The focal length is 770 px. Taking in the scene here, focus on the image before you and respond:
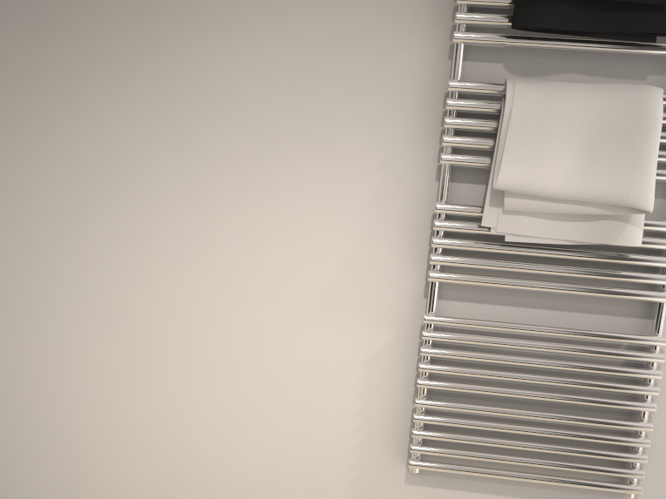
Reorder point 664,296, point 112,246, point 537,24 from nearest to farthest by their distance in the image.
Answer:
point 537,24 < point 664,296 < point 112,246

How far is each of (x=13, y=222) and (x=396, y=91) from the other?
86 centimetres

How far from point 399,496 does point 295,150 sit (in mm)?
787

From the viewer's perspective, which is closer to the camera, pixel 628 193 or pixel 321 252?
pixel 628 193

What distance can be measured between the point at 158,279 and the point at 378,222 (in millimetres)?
485

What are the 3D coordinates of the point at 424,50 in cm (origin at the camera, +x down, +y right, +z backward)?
(-39, 18, -150)

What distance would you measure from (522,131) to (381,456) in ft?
2.47

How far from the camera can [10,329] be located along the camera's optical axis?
1.68m

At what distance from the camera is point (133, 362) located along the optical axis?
168 cm

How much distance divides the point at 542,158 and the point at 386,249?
357 mm

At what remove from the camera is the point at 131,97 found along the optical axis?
155cm

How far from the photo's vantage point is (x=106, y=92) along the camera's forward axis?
5.10 ft

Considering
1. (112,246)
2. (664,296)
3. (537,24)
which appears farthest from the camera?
(112,246)

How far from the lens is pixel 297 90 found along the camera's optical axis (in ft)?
5.01

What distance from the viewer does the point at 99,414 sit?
1712 millimetres

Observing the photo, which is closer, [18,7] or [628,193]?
[628,193]

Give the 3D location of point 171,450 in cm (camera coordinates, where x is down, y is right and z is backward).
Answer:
(45, -36, -172)

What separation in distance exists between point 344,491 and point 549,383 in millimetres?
503

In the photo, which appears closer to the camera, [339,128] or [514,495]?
[339,128]

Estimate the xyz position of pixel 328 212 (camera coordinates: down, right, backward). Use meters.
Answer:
(-0.07, -0.01, -1.58)

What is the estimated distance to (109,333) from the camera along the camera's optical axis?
1.67 metres

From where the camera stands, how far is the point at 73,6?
1523 millimetres

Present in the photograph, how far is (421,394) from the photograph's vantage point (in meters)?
1.62
